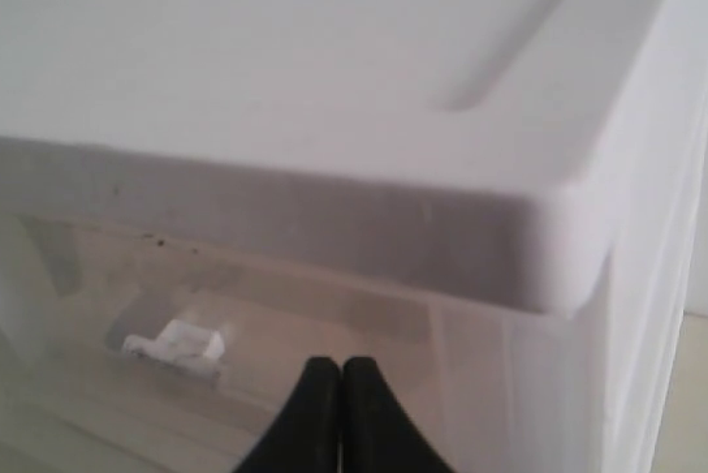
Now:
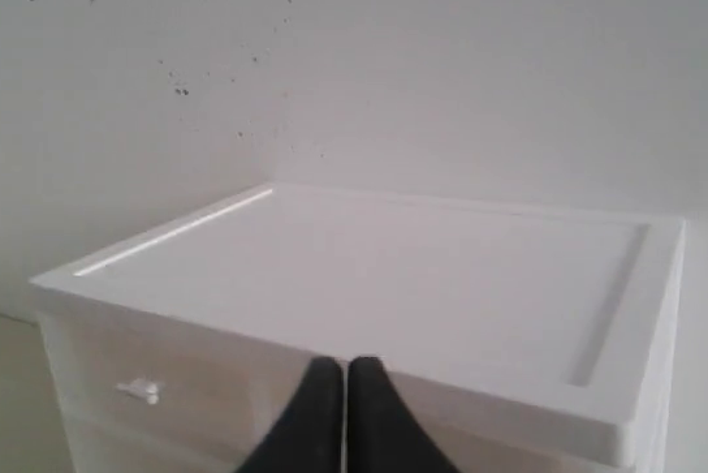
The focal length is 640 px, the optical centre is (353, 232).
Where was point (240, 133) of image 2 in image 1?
out of view
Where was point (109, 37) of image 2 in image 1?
out of view
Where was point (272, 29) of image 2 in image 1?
out of view
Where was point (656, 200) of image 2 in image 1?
out of view
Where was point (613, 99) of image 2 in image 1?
out of view
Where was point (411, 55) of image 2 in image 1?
out of view
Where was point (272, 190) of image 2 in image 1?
out of view
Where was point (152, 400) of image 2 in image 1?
out of view
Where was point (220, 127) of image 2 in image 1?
out of view
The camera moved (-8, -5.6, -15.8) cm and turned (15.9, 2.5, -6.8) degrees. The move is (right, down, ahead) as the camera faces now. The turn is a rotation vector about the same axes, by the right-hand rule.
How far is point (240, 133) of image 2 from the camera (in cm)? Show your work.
Same point in image 1: out of view, so can't triangulate
Depth ≈ 58.7 cm
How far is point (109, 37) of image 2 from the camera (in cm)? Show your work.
Same point in image 1: out of view, so can't triangulate
Depth ≈ 62.8 cm
